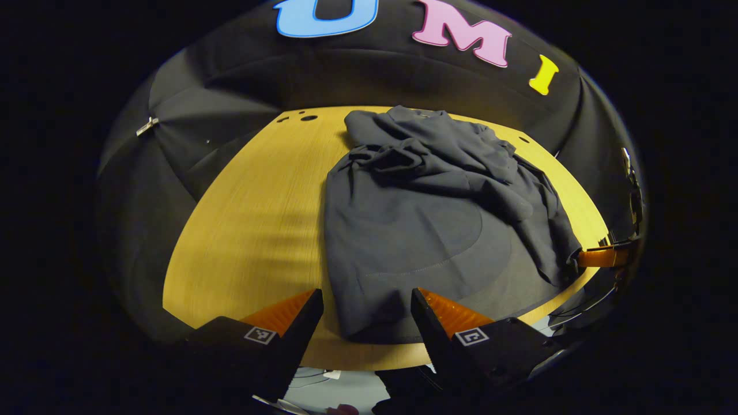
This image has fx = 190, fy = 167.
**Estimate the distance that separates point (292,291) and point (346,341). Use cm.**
7.6 centimeters

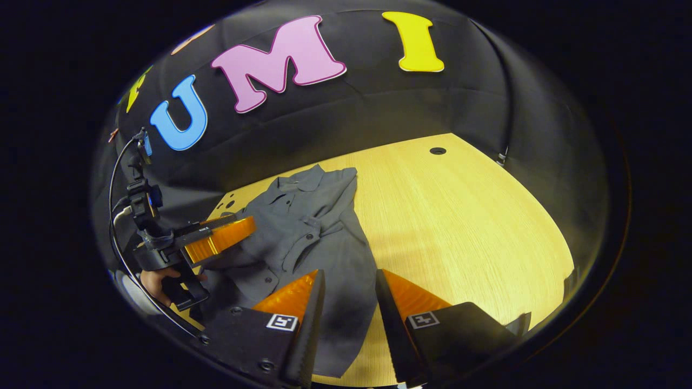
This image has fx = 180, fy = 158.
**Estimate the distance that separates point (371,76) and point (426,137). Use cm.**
34.2 centimeters

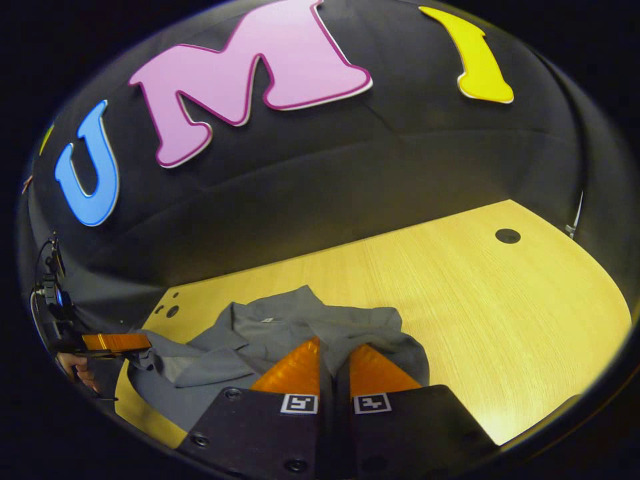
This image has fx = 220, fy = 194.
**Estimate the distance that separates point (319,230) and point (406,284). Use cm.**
20.0 centimeters

